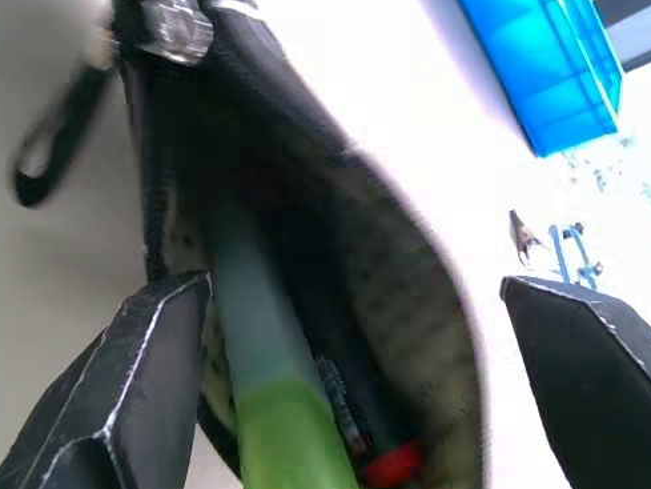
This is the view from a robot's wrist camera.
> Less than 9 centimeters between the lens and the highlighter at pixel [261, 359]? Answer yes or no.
no
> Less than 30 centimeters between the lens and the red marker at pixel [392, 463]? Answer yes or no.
yes
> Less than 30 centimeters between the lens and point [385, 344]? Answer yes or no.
yes
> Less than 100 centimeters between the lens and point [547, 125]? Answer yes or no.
yes
